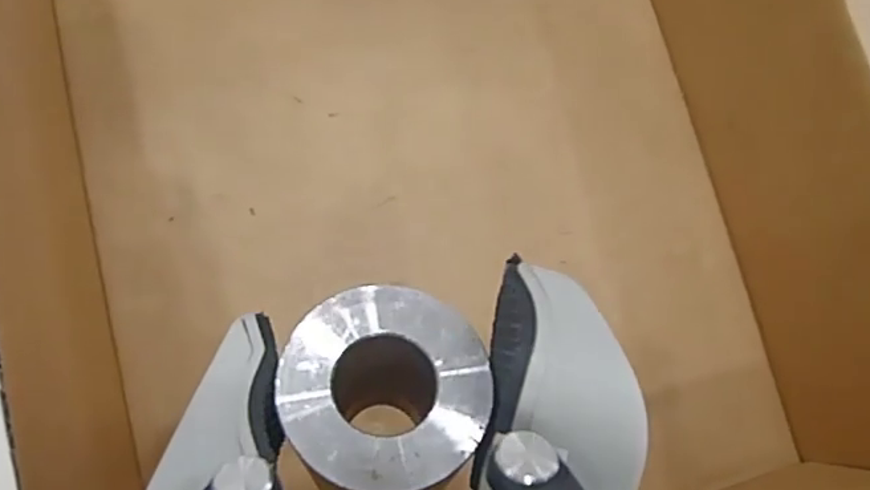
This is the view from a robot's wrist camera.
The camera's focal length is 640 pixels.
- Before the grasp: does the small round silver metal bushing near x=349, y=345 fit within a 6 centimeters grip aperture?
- Yes
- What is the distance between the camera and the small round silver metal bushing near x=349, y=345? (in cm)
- 11.4 centimeters
